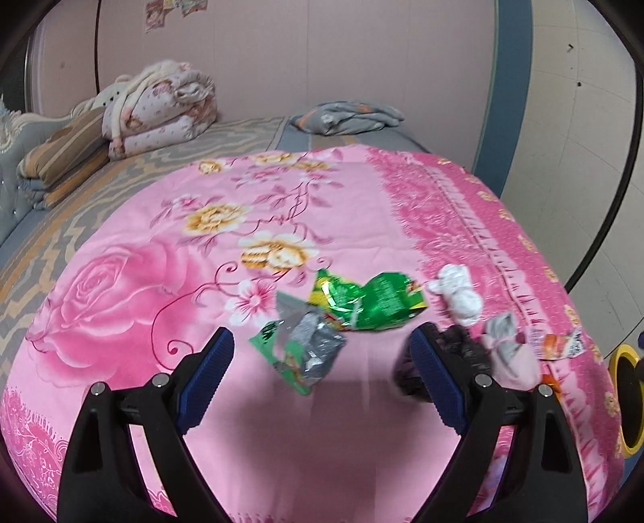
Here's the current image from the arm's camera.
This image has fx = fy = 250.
The actual distance between the green wrapper at 370,301 and the silver-green wrapper at 307,352 is close to 2.7 in.
The actual distance between the spot at 439,116 and the pink bedspread at 121,290 is close to 69.2 in.
The actual distance between the spot at 235,408 and the spot at 284,369 is close to 2.2 in.
The actual distance between the spot at 508,153 and the spot at 145,353 is close to 67.9 in.
The actual distance between the spot at 197,131 and the spot at 228,428 is close to 54.4 in.
